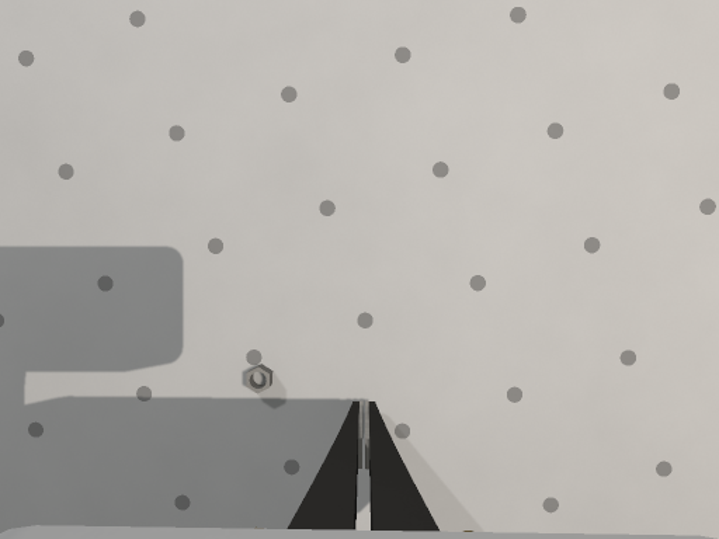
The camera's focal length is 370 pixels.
**Question:** In the left-right direction, how far is the nut located at (253, 383) from the fingers, in centimeters?
**Answer:** Left by 4.6 cm

